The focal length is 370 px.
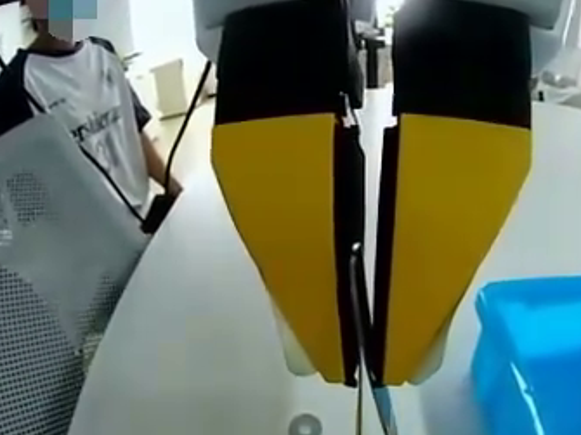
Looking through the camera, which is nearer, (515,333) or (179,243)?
(515,333)

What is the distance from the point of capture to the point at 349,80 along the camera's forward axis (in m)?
0.057

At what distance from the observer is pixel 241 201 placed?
0.194 ft

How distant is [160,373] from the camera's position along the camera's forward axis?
189 mm

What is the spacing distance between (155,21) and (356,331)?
15.820ft

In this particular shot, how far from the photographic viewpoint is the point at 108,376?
0.192m

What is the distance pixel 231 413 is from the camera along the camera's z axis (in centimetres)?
16.1

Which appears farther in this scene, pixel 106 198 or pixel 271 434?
pixel 106 198

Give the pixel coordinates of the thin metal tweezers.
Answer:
(372, 427)

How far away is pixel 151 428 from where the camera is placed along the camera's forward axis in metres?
0.159

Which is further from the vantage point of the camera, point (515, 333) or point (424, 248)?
point (515, 333)

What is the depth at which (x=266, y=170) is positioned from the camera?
0.057 meters

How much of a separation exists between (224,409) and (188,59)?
4337 mm

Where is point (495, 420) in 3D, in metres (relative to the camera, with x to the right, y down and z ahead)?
(0.083, 0.084, 0.118)

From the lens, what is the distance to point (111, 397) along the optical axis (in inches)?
7.01

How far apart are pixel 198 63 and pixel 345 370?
4.569m

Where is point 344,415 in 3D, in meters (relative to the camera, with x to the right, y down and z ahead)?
(0.022, 0.091, 0.151)

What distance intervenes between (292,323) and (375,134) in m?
0.444
